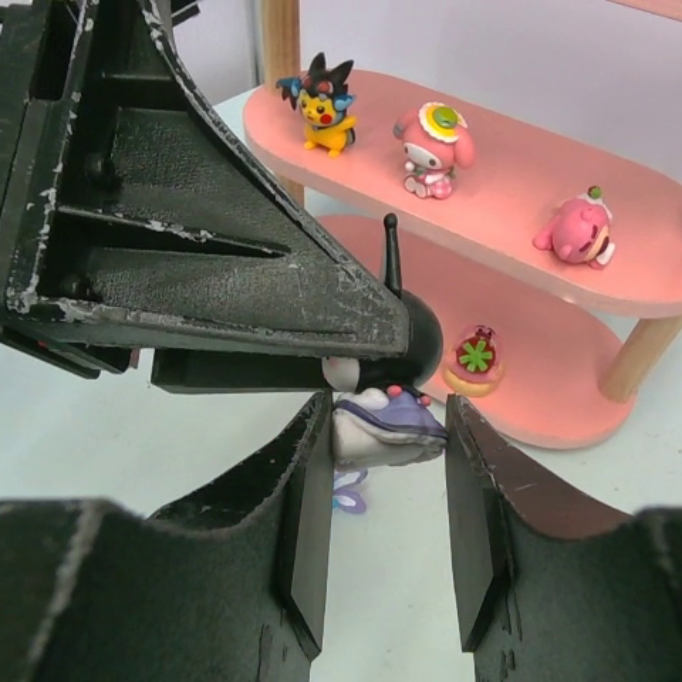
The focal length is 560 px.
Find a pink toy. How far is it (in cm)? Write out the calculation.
Pixel: (438, 145)
Edges: (427, 104), (445, 198)
Apparent size = sqrt((445 - 427)**2 + (198 - 104)**2) = 96 px
Actual size ~ 6.3 cm
Depth = focal length * actual size / apparent size = 560 * 6.3 / 96 = 36.8 cm
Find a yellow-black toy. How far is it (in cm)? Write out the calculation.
Pixel: (318, 93)
Edges: (311, 64), (347, 146)
Apparent size = sqrt((347 - 311)**2 + (146 - 64)**2) = 90 px
Actual size ~ 5.9 cm
Depth = focal length * actual size / apparent size = 560 * 5.9 / 90 = 36.7 cm
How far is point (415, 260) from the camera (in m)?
0.592
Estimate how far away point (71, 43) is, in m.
0.133
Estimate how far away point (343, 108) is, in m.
0.380
